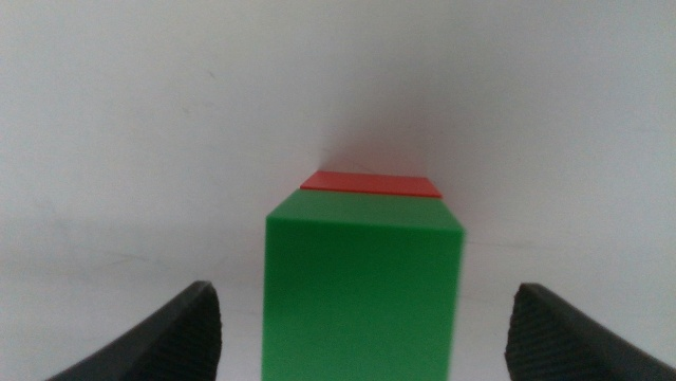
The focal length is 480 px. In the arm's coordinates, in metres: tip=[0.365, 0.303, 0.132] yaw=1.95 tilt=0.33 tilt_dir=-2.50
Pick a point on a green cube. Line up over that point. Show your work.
Green cube: pixel (362, 285)
Going straight down, the gripper lands at: (360, 319)
Error right in the picture ≈ 0.000 m
Error up in the picture ≈ 0.009 m
Picture right, in the arm's axes = (cos(yaw), sin(yaw)) = (cos(1.95), sin(1.95)) = (-0.370, 0.929)
Picture up, in the arm's axes = (-sin(yaw), cos(yaw)) = (-0.929, -0.370)
Move = error right × picture right + error up × picture up = 0.000 × (-0.370, 0.929) + 0.009 × (-0.929, -0.370) = (-0.008, -0.003) m
Goal = tip + move = (0.365, 0.303) + (-0.008, -0.003) = (0.357, 0.300) m
Distance to move = √((-0.008)² + (-0.003)²) = 0.009 m
Lined up before the move (within 0.02 m)? 0.009 < 0.02, so yes
